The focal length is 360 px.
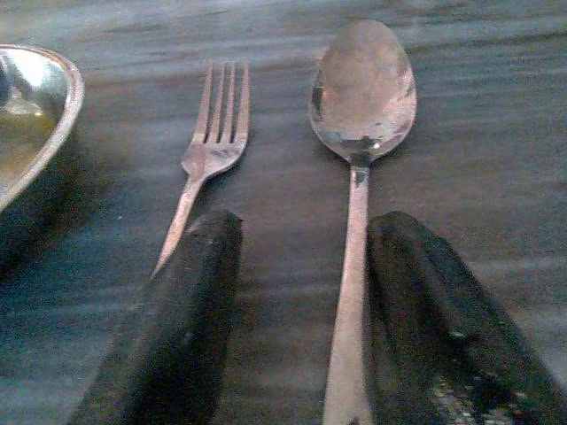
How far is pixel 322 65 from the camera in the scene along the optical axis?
14.0 centimetres

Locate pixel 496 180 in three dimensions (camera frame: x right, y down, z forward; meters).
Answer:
(0.068, -0.008, 0.113)

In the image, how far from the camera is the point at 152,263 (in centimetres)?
10.6

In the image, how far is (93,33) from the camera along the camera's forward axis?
0.23 m

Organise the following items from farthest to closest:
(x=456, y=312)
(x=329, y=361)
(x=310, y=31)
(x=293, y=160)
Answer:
(x=310, y=31)
(x=293, y=160)
(x=329, y=361)
(x=456, y=312)

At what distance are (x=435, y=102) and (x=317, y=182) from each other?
0.06 meters

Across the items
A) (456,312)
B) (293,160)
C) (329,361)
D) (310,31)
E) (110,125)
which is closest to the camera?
(456,312)

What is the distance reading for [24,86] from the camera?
5.55 inches

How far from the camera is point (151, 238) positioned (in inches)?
4.42

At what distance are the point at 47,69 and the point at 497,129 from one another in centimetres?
16.5

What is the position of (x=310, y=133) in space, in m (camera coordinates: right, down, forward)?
(0.010, -0.028, 0.137)

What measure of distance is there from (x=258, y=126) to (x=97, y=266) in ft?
0.25

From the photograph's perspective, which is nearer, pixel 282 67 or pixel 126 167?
pixel 126 167

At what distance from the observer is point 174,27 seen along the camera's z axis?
8.70 inches

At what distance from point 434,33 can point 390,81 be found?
68 mm

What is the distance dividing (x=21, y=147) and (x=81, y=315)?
8.5cm

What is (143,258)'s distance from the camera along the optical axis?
108 mm

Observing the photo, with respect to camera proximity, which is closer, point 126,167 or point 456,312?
point 456,312

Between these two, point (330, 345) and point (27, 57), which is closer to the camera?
point (330, 345)

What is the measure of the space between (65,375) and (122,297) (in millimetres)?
22

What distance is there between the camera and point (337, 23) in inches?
7.75

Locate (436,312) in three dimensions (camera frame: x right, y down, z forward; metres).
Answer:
(0.028, 0.019, 0.065)

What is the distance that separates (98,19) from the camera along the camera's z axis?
24.4 centimetres
